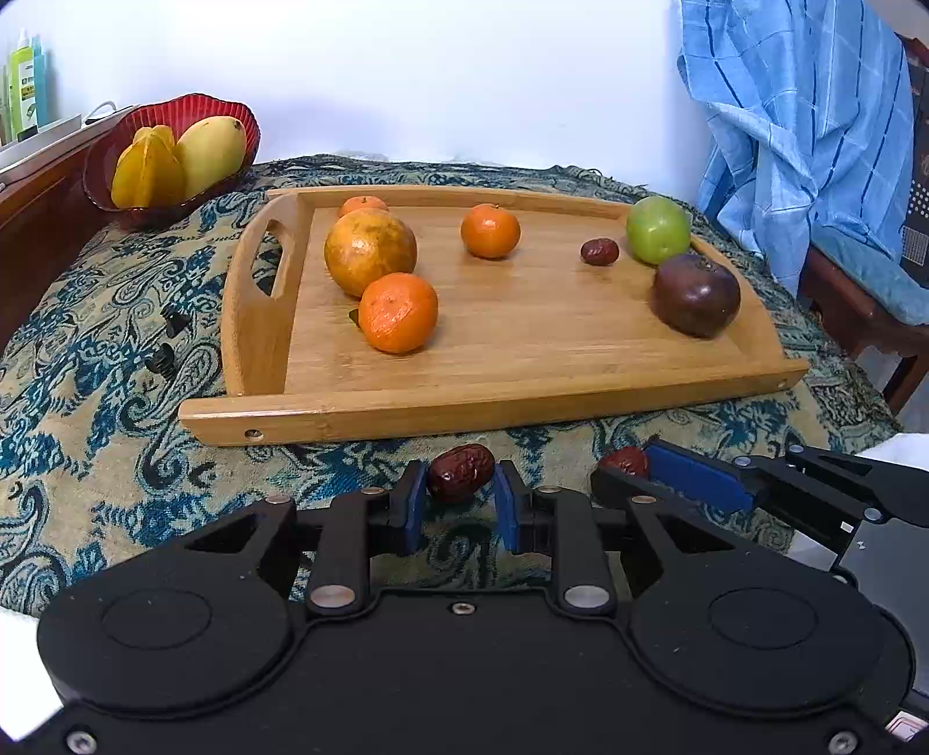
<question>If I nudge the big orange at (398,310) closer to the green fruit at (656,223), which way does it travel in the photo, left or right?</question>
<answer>right</answer>
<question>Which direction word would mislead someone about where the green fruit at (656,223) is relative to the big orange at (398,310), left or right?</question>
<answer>left</answer>
